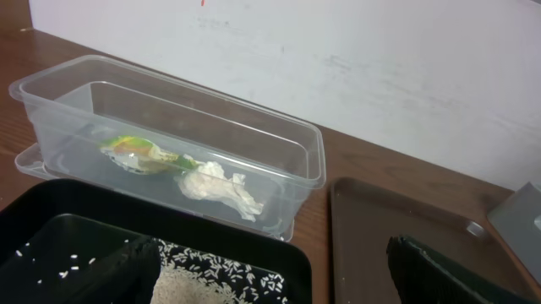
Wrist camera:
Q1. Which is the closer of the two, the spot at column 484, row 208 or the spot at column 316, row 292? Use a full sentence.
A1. Of the spot at column 484, row 208 and the spot at column 316, row 292, the lower depth value goes to the spot at column 316, row 292.

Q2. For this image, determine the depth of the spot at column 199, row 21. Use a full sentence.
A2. Measured from the camera, the spot at column 199, row 21 is 54.5 cm away.

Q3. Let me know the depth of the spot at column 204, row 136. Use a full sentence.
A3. The scene depth at the spot at column 204, row 136 is 41.7 cm.

